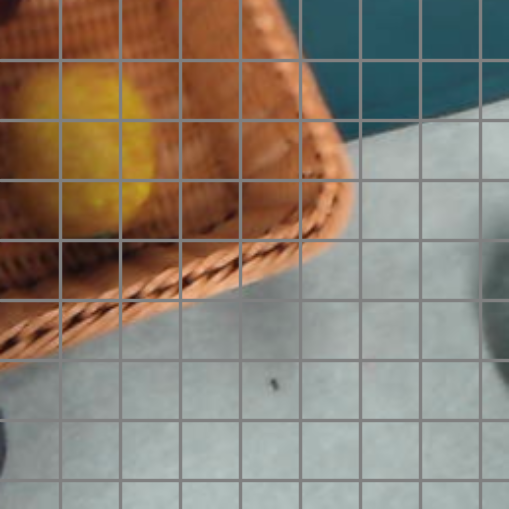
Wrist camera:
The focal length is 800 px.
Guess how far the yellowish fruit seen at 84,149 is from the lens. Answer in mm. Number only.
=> 301
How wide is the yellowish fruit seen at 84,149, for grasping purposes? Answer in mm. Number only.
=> 54
